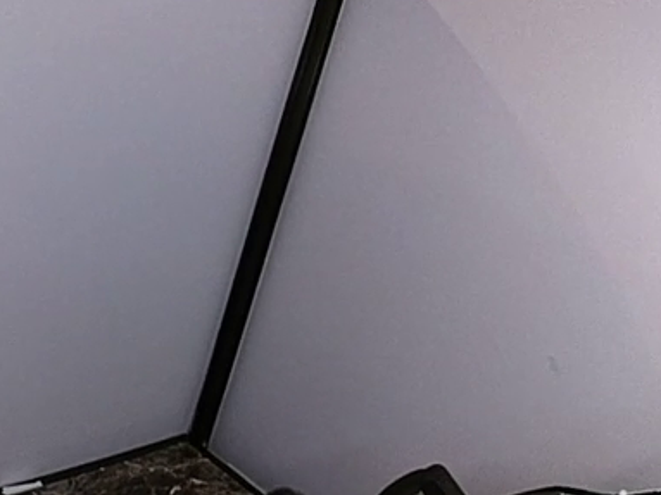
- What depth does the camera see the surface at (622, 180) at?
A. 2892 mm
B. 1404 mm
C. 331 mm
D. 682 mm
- D. 682 mm
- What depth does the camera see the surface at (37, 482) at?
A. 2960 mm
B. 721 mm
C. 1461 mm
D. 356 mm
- B. 721 mm
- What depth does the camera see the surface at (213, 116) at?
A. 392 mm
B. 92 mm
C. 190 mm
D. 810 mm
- D. 810 mm
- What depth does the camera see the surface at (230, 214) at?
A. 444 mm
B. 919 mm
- B. 919 mm
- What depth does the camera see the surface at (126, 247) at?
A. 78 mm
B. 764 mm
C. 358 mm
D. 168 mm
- B. 764 mm
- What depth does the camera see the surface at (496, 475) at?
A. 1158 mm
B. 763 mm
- B. 763 mm
